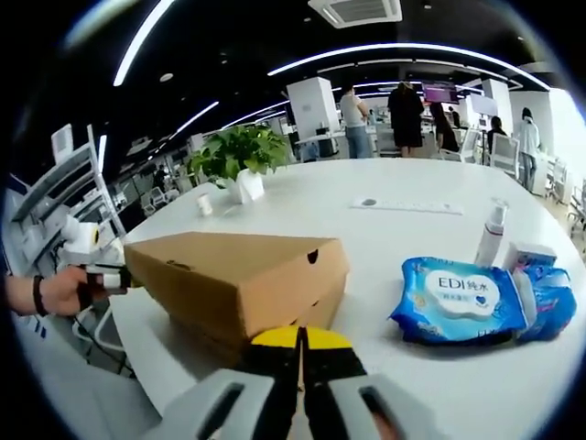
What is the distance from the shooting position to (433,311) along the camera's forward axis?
6.09 inches

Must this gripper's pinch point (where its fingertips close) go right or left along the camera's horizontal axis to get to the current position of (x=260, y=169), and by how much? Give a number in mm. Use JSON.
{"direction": "left", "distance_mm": 154}

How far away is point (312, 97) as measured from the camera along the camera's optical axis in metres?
4.366

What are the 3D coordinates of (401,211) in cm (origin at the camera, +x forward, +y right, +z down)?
(41.0, 23.6, -5.8)

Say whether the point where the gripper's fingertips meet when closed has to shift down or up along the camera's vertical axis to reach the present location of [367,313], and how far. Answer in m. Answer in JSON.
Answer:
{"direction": "down", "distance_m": 0.043}

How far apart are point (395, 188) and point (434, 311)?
461 millimetres

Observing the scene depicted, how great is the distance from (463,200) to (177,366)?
717 millimetres

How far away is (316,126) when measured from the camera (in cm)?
477.5

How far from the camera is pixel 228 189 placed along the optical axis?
2.275 ft

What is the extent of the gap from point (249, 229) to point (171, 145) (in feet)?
22.303

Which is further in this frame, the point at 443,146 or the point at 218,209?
the point at 443,146

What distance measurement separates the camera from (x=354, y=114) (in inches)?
85.13

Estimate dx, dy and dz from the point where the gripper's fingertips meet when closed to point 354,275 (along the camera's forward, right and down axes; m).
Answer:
(0.156, 0.070, 0.005)

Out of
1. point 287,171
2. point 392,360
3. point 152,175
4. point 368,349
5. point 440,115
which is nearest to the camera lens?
point 392,360

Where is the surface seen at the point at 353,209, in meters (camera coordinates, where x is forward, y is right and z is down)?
(0.469, 0.131, -0.067)

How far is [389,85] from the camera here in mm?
4404

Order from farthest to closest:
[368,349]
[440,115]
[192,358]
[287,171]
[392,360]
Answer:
[440,115], [287,171], [192,358], [368,349], [392,360]

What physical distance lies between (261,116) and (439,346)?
6771 mm

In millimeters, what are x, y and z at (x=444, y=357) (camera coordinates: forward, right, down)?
(134, 155, 132)

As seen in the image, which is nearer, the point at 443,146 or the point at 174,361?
the point at 174,361

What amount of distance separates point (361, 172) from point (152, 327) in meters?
0.829

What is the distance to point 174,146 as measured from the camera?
194.91 inches

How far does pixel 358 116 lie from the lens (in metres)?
2.180

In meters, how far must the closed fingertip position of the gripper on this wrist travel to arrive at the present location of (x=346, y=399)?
0.082

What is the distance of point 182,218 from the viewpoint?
80.5 centimetres

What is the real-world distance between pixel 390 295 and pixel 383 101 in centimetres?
666.3

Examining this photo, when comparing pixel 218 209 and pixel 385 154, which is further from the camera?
pixel 385 154
